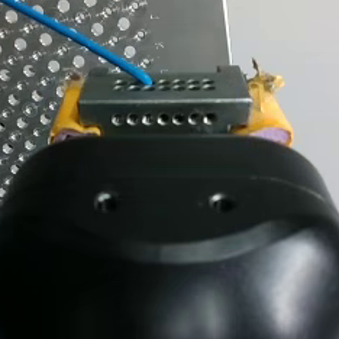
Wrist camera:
<question>Pick the nearer of pixel (97,13) and pixel (326,147). Tell me briefly.</question>
<answer>Pixel (97,13).</answer>
<question>Pick the nearer of pixel (316,125) and pixel (125,15). Tell me briefly.</question>
<answer>Pixel (125,15).</answer>
<question>In this picture, how far from the camera is pixel (287,75)? Tell me briefly.</question>
<answer>Maybe 346mm.</answer>
<question>What distance separates pixel (264,32) from the camera? Tell me briefly.</question>
<answer>Estimated at 329mm.</answer>
<question>How far does the camera sit from pixel (30,78)? Tell me briefly.</question>
<answer>I'd estimate 340mm.</answer>
